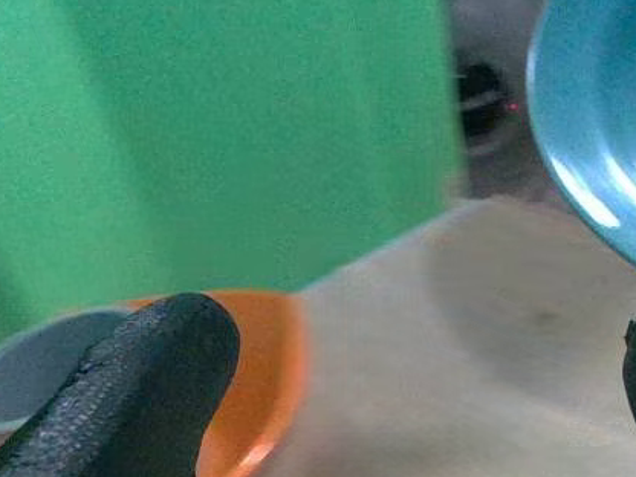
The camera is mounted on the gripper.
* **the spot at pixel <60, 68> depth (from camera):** 35.4 cm.
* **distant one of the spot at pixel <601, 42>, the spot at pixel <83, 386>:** The spot at pixel <601, 42>.
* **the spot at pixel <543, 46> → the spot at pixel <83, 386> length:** 21.5 cm.
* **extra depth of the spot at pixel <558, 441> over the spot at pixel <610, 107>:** 3.5 cm.
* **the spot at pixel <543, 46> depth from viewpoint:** 23.1 cm.
